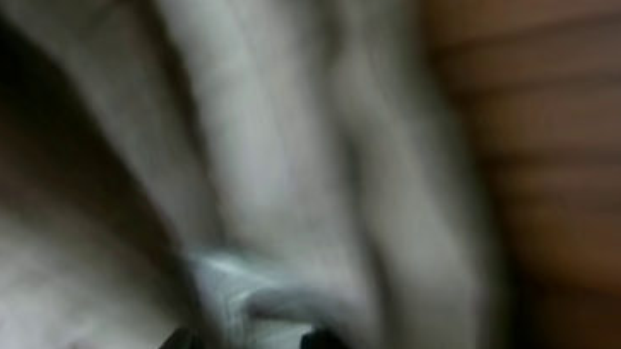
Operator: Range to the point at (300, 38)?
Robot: ~9 cm
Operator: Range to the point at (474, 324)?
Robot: ~8 cm
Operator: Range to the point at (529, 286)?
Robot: ~8 cm
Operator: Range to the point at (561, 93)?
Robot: ~7 cm
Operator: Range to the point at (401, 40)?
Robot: ~8 cm
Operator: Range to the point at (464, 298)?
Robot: ~8 cm
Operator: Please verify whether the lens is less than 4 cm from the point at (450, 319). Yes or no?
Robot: No
